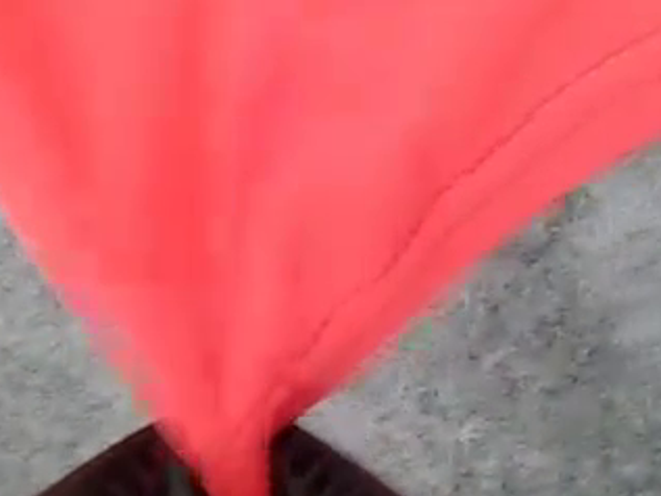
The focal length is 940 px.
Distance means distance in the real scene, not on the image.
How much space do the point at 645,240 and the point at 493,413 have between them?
5.0 centimetres

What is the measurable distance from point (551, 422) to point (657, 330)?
31mm

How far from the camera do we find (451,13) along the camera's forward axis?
161mm

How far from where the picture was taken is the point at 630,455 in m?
0.218

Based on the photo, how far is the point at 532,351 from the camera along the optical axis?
20.7 cm

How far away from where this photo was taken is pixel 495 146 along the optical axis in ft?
0.553

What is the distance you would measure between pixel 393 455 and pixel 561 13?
0.105 meters

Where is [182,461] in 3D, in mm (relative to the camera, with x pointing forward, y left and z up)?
(121, 19, -28)

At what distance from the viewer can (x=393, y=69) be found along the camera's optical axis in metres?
0.163

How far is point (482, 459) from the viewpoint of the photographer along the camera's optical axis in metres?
0.218

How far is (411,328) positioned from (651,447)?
0.210 feet

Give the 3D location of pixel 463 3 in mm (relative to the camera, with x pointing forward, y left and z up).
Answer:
(161, -22, 41)

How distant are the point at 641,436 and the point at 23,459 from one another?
14.1 cm

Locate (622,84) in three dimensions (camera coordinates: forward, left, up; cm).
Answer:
(16.8, -5.1, 2.8)

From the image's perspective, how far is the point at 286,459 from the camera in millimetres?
125

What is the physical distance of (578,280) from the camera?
20.0 centimetres

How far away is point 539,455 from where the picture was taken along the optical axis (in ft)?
0.714
